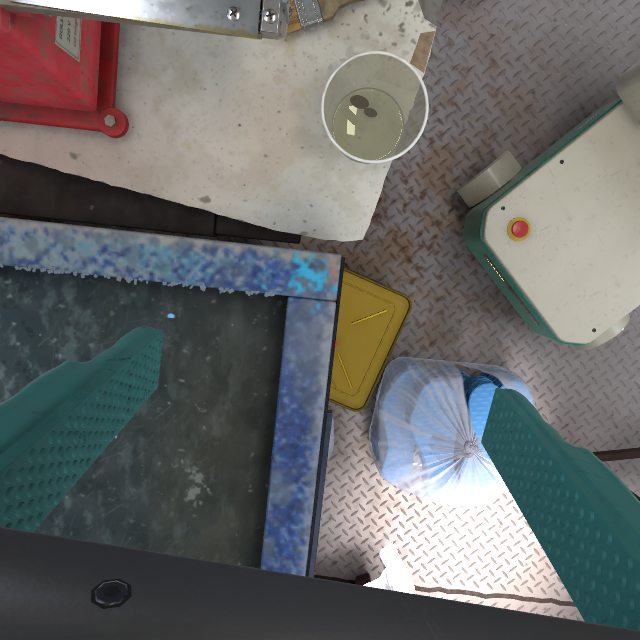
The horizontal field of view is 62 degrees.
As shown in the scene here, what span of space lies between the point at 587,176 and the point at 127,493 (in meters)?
0.997

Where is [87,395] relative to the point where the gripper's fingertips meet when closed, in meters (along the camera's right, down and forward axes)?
(-0.063, -0.006, -0.067)

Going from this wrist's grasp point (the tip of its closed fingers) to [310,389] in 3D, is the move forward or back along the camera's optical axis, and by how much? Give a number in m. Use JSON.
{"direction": "forward", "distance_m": 0.364}

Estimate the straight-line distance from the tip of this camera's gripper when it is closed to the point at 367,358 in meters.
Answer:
0.772

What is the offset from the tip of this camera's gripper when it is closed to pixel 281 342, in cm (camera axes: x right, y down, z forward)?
(-4.6, -0.1, 39.6)

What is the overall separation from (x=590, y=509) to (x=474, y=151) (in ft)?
4.096

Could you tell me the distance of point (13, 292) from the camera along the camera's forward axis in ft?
1.952

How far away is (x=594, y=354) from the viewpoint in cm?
131.9

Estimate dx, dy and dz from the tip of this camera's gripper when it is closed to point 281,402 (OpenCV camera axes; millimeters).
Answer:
(-44, 63, 366)

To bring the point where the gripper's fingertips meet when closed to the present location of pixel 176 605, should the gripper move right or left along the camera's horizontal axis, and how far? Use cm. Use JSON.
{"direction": "left", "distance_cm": 2.0}

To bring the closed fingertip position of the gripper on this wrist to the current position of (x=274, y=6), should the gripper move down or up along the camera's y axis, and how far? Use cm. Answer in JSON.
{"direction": "up", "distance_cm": 26.0}

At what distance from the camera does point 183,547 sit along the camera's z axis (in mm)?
634

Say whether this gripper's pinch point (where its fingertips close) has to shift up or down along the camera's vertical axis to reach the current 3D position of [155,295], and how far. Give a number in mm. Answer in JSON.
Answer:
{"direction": "up", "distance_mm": 54}

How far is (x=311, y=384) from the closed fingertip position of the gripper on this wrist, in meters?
0.366

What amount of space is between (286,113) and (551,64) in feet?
3.018

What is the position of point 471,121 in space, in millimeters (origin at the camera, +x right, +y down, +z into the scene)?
(357, -468, 1249)

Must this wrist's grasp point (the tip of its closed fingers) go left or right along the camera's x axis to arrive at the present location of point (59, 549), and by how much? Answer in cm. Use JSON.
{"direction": "left", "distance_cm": 3.7}

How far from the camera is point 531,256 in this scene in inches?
42.13

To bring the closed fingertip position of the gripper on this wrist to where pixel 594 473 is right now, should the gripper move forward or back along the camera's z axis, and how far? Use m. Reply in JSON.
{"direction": "back", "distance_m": 0.062}

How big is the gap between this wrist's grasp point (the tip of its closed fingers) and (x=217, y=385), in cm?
42.3
